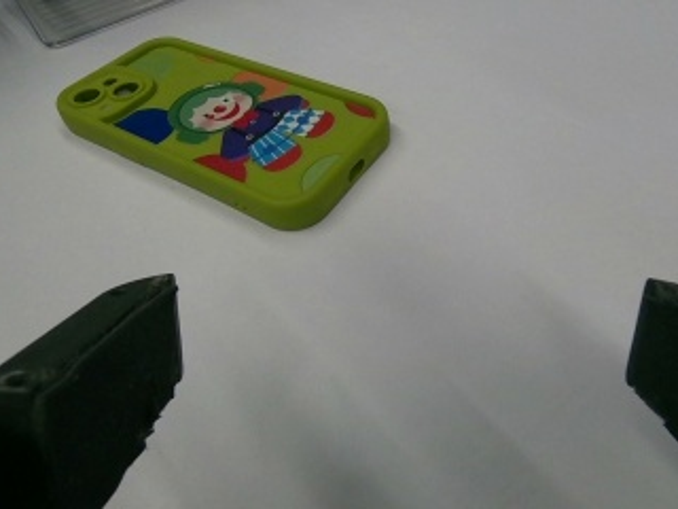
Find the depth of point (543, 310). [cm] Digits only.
14.6
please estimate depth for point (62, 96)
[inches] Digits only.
8.8
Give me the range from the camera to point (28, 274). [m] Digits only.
0.177
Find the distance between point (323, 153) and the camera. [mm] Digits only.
186
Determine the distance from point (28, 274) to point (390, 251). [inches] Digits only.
5.4
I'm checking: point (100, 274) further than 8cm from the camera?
yes
